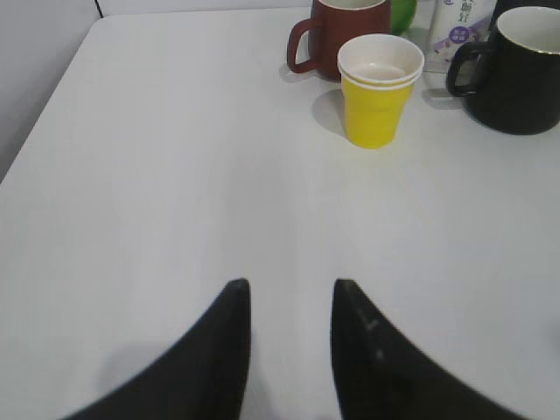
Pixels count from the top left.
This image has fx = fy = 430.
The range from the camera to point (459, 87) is 41.9 centimeters.
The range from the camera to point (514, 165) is 38.6 centimeters.
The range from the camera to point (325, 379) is 27.1 centimeters.
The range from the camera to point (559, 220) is 34.4 centimeters.
